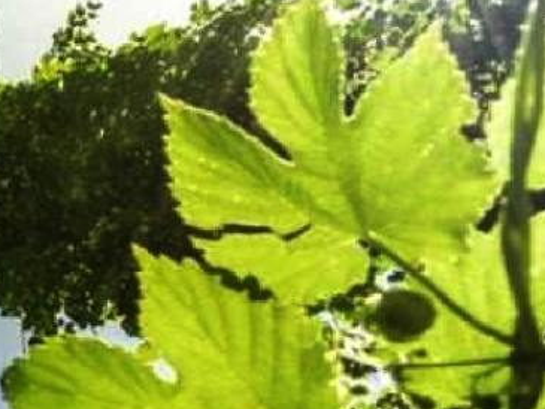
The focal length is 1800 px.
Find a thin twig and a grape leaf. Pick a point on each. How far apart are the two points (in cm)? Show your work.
Thin twig: at (441, 294), depth ≈ 53.5 cm
Grape leaf: at (202, 403), depth ≈ 56.3 cm
Gap across the image ≈ 8.1 cm
Depth gap = 56.3 - 53.5 = 2.8 cm
Distance = sqrt(gap across the image^2 + depth gap^2) = sqrt(8.1^2 + 2.8^2) = 8.6 cm
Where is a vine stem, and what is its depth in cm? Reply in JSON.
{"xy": [536, 51], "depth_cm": 47.5}
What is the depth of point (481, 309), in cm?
53.7
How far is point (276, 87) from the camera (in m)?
0.579
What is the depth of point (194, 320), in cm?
56.6
